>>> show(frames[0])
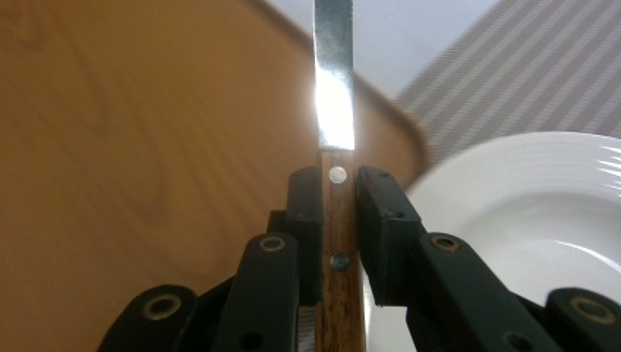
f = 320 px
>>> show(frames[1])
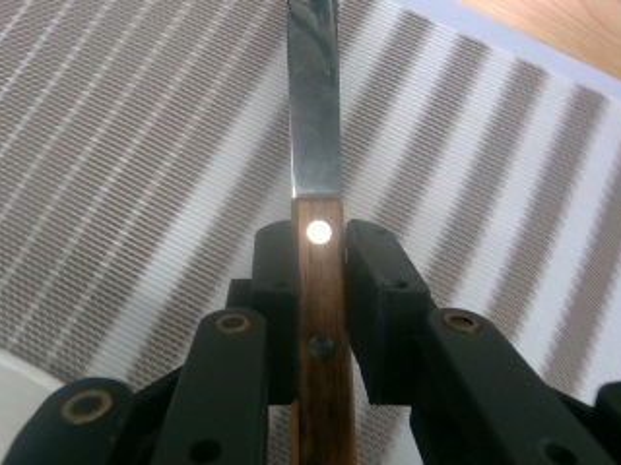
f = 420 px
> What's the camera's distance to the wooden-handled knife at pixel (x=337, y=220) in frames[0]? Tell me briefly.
Estimated at 0.091 m.
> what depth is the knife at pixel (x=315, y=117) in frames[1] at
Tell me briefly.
The depth is 0.096 m.
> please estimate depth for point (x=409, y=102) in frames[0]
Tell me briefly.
Roughly 0.208 m.
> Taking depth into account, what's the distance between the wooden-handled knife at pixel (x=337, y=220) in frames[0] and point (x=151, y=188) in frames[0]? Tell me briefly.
Around 0.145 m.
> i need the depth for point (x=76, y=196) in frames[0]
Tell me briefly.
Maybe 0.192 m.
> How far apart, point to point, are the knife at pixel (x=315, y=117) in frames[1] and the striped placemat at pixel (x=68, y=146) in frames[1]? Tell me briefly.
It comes to 0.090 m.
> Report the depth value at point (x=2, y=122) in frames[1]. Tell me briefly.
About 0.134 m from the camera.
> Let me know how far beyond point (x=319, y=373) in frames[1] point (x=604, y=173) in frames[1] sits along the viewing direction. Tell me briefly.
Point (x=604, y=173) in frames[1] sits 0.067 m further back.
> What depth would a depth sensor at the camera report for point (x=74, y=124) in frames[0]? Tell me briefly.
I'd estimate 0.210 m.
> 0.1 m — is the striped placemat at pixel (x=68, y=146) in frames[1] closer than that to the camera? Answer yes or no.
no
